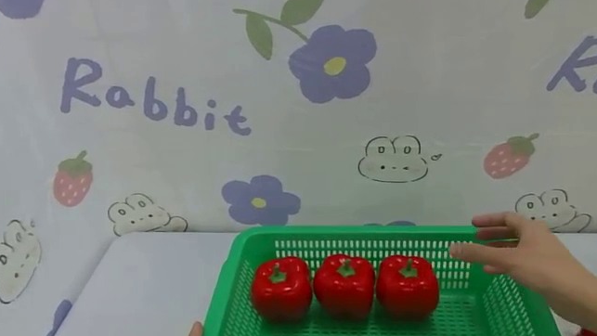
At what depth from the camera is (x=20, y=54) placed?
572 mm

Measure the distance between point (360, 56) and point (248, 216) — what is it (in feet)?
1.115

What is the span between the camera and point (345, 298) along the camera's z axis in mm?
563

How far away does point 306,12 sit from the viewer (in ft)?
1.772

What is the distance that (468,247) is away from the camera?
1.487 ft

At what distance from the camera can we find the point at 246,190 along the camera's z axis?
730 mm

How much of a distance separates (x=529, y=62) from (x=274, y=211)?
42.0 cm

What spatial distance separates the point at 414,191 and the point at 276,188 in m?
0.199

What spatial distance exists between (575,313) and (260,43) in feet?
1.456

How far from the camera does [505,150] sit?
636 millimetres

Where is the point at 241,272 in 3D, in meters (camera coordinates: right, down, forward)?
(-0.068, 0.139, 0.588)

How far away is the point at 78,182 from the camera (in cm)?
70.1

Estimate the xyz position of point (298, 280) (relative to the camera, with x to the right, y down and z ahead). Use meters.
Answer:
(0.000, 0.148, 0.573)

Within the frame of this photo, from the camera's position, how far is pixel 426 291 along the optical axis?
1.788ft

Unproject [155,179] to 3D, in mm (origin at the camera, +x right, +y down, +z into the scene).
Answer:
(-218, 19, 751)

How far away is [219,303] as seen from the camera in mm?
533

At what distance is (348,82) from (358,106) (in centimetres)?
3.9
